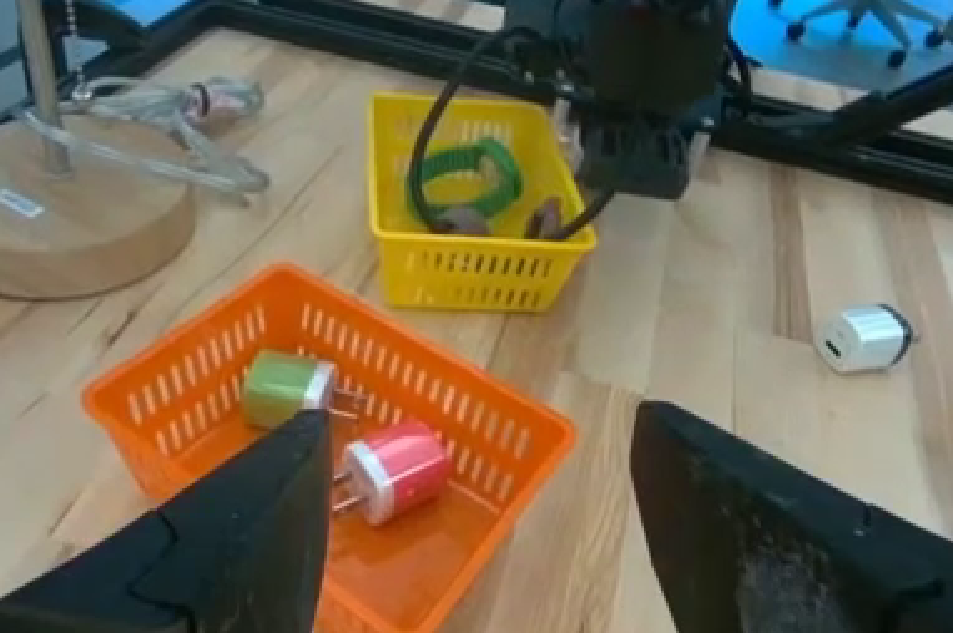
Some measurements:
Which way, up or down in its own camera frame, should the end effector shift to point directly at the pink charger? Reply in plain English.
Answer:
To be aimed dead at the pink charger, I should move in my camera view down.
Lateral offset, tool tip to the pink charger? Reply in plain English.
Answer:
The lateral shift required before the jaws line up with the pink charger is 0.8 in to the left.
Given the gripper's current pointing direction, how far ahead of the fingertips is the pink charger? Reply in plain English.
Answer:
The pink charger lies ahead of the gripper tips, along the gripper axis, by 7.0 in.
